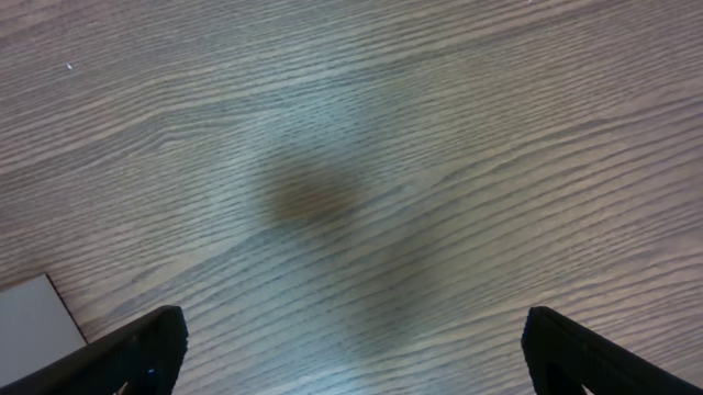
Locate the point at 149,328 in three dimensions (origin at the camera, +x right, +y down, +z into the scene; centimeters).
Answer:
(-4.5, 3.0, 8.0)

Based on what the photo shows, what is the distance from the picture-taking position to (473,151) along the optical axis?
268 millimetres

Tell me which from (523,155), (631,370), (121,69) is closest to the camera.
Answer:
(631,370)

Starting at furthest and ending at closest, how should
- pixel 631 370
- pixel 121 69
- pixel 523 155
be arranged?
pixel 523 155
pixel 121 69
pixel 631 370

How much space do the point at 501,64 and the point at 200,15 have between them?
0.715 ft

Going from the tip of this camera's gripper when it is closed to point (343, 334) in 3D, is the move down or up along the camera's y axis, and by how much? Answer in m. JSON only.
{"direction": "down", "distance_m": 0.072}

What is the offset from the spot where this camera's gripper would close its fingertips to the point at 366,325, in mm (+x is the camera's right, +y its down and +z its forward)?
(14, 65, 181)

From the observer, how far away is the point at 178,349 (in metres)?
0.093

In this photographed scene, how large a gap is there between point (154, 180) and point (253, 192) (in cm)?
7.0

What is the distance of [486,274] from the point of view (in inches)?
10.99

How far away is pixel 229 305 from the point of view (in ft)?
0.869

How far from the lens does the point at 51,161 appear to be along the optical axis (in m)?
0.245

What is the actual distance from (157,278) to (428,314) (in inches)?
8.11

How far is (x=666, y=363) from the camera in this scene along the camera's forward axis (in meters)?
0.301

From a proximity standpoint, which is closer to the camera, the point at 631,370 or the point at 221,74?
the point at 631,370

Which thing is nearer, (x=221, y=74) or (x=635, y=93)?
(x=221, y=74)

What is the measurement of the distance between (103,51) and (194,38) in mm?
62

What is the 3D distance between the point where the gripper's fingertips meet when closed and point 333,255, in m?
0.173

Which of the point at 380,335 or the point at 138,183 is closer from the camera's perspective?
the point at 138,183

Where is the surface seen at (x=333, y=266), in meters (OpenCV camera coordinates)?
(-0.011, 0.053, 0.268)

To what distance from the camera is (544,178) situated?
0.275 metres

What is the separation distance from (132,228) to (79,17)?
147 mm

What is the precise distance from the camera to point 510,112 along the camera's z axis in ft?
0.878

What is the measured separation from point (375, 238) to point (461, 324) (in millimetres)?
100

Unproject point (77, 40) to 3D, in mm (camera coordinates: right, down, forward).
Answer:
(-183, -105, 238)

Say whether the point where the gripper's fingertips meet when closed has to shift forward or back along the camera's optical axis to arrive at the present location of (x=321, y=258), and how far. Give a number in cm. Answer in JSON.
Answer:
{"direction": "forward", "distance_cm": 17.2}

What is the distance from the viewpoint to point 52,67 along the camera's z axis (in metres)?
0.238
